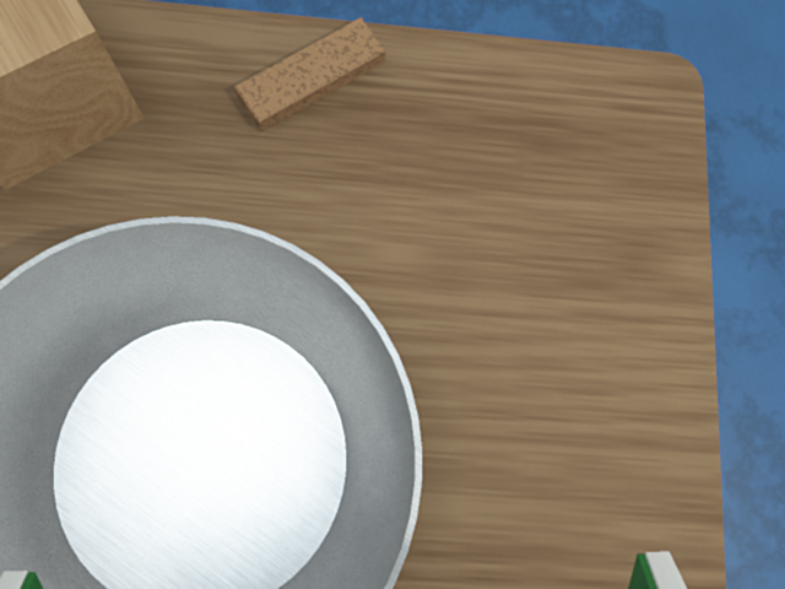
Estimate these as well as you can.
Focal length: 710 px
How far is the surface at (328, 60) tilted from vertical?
90°
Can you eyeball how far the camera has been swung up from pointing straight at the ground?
14°
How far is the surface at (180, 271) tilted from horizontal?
67°
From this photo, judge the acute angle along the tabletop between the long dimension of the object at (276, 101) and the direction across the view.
34°
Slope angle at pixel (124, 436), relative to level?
0°
